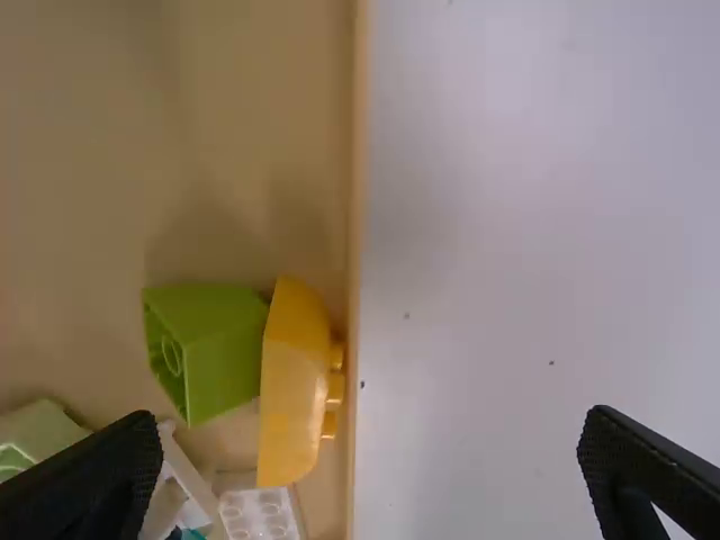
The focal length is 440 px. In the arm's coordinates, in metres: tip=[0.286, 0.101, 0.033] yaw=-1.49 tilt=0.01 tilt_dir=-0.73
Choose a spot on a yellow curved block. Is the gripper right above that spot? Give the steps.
Yellow curved block: at (294, 388)
Going straight down, the gripper lands at: (369, 295)
Offset right in the image ≈ -0.022 m
Offset up in the image ≈ -0.012 m
Image right, in the arm's axes = (cos(yaw), sin(yaw)) = (cos(-1.49), sin(-1.49)) = (0.081, -0.997)
Image up, in the arm's axes = (-sin(yaw), cos(yaw)) = (0.997, 0.081)
Move = offset right × image right + offset up × image up = -0.022 × (0.081, -0.997) + (-0.012) × (0.997, 0.081) = (-0.014, 0.021) m
New position = tip + move = (0.286, 0.101) + (-0.014, 0.021) = (0.272, 0.122) m
Distance to move = √((-0.014)² + 0.021²) = 0.025 m
Lined up (within 0.02 m)? 0.025 ≥ 0.02, so no
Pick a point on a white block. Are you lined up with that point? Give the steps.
White block: at (257, 516)
Going straight down, the gripper lands at: (369, 295)
Offset right in the image ≈ -0.050 m
Offset up in the image ≈ -0.107 m
Image right, in the arm's axes = (cos(yaw), sin(yaw)) = (cos(-1.49), sin(-1.49)) = (0.081, -0.997)
Image up, in the arm's axes = (-sin(yaw), cos(yaw)) = (0.997, 0.081)
Move = offset right × image right + offset up × image up = -0.050 × (0.081, -0.997) + (-0.107) × (0.997, 0.081) = (-0.111, 0.041) m
New position = tip + move = (0.286, 0.101) + (-0.111, 0.041) = (0.175, 0.142) m
Distance to move = √((-0.111)² + 0.041²) = 0.118 m
Lined up (within 0.02 m)? 0.118 ≥ 0.02, so no
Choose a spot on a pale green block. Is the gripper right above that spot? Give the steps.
Pale green block: at (39, 437)
Going straight down, the gripper lands at: (369, 295)
Offset right in the image ≈ -0.112 m
Offset up in the image ≈ -0.041 m
Image right, in the arm's axes = (cos(yaw), sin(yaw)) = (cos(-1.49), sin(-1.49)) = (0.081, -0.997)
Image up, in the arm's axes = (-sin(yaw), cos(yaw)) = (0.997, 0.081)
Move = offset right × image right + offset up × image up = -0.112 × (0.081, -0.997) + (-0.041) × (0.997, 0.081) = (-0.050, 0.108) m
New position = tip + move = (0.286, 0.101) + (-0.050, 0.108) = (0.236, 0.209) m
Distance to move = √((-0.050)² + 0.108²) = 0.119 m
Lined up (within 0.02 m)? 0.119 ≥ 0.02, so no
